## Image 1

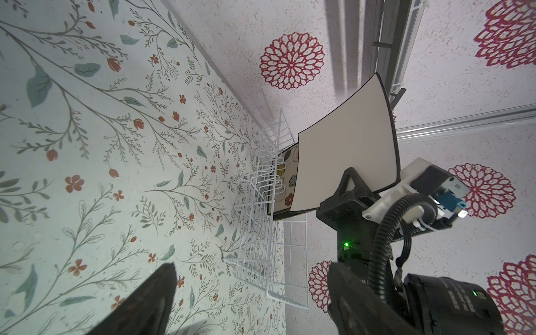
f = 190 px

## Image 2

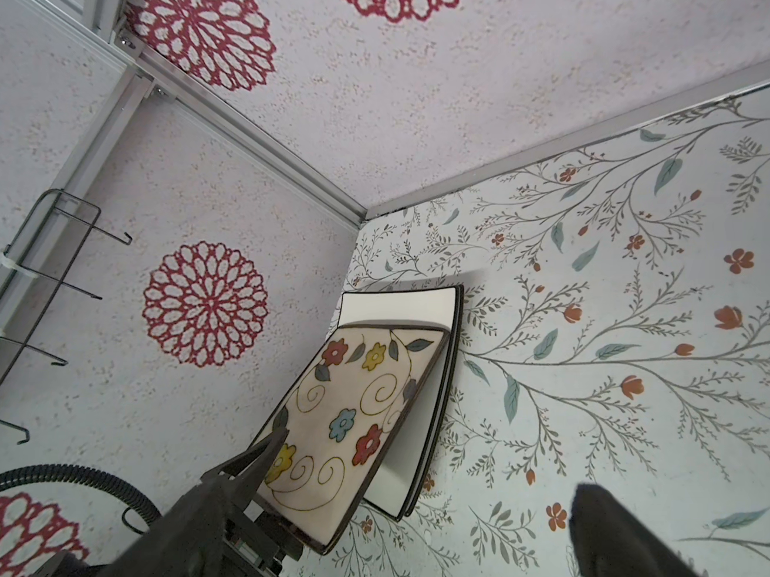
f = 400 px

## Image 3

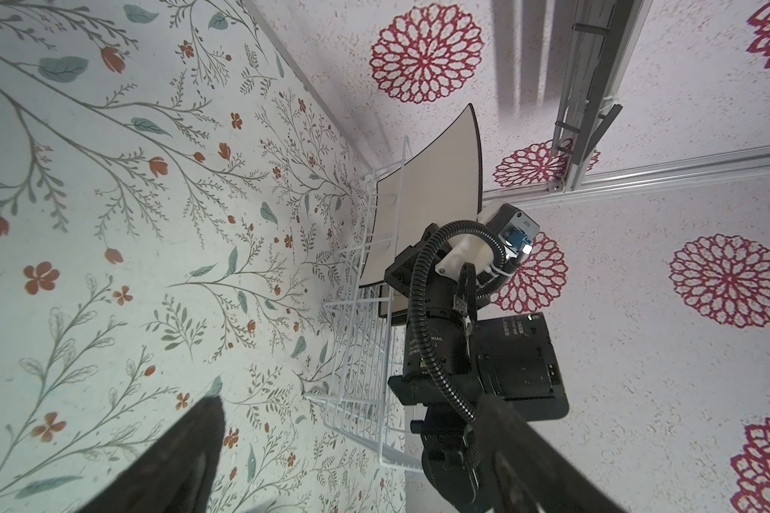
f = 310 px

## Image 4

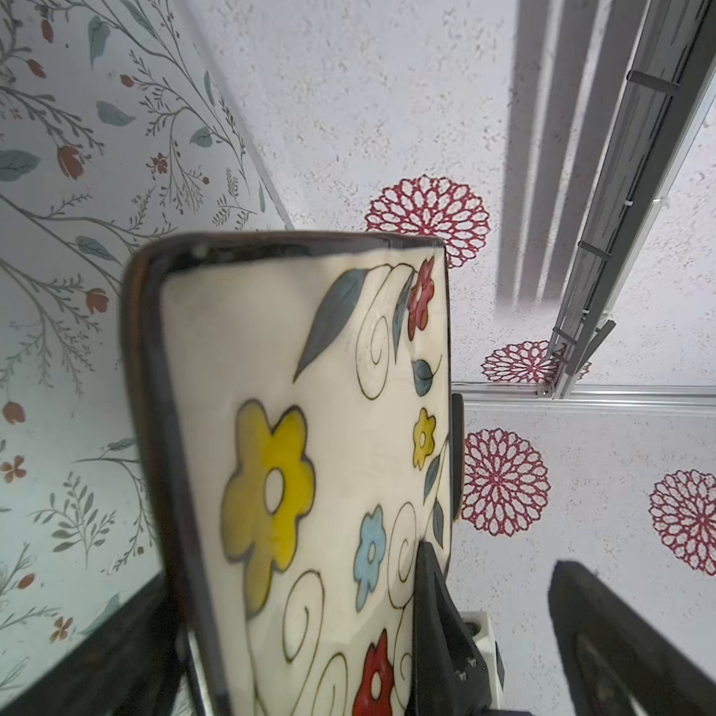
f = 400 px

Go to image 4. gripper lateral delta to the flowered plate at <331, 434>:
Left by 12 mm.
